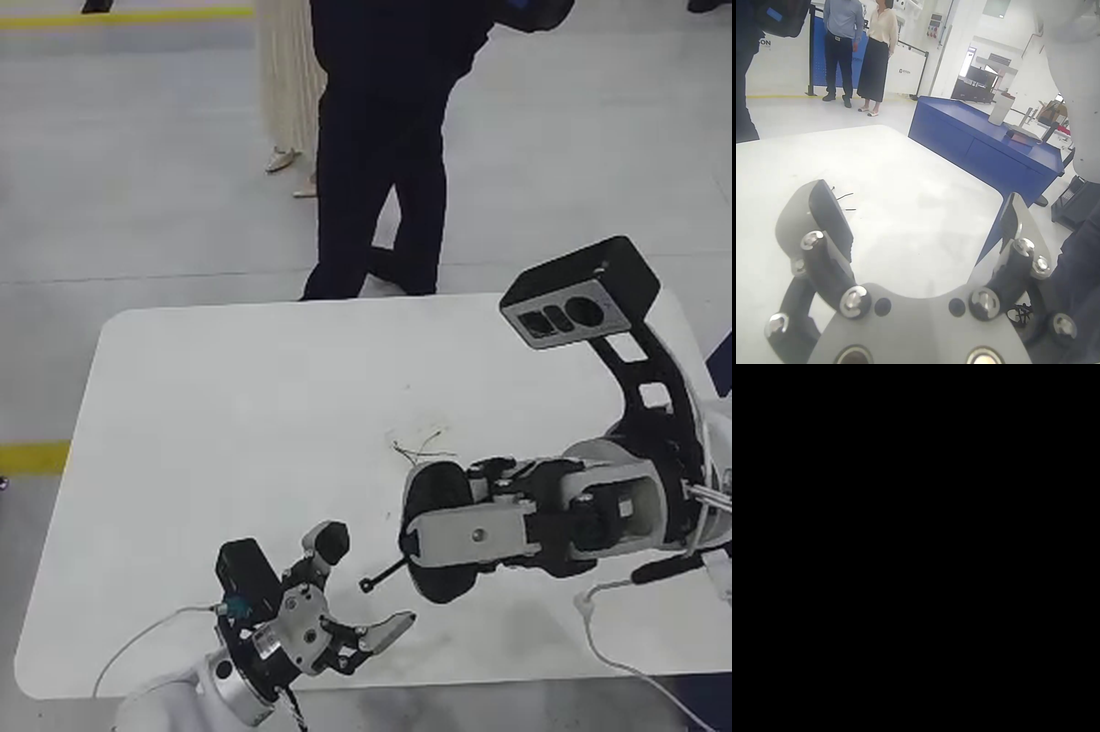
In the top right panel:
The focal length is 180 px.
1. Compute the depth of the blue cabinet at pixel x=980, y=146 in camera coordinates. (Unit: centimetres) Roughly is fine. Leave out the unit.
68
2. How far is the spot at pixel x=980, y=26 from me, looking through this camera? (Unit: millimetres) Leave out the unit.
4324
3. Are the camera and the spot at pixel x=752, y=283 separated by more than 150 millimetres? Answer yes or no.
Yes
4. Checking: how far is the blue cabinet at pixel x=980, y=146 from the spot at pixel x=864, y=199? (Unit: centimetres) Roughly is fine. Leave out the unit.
50
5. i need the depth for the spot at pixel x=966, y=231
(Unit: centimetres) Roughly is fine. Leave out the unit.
41
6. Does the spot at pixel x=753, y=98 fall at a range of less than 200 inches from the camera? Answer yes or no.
Yes
